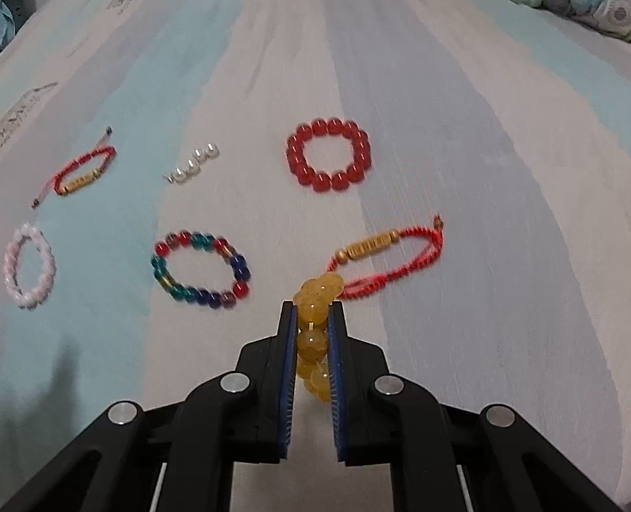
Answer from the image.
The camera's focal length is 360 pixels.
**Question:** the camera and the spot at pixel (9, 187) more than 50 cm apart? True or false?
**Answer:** false

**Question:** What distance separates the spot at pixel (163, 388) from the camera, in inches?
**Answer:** It's 7.6 in away.

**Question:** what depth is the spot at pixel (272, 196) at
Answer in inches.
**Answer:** It's roughly 10.3 in from the lens.

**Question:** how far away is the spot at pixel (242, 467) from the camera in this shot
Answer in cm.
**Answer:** The camera is 16.7 cm from the spot at pixel (242, 467).

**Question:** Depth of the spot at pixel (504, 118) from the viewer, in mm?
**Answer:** Roughly 296 mm from the viewpoint.

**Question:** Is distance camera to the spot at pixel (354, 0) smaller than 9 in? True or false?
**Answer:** false

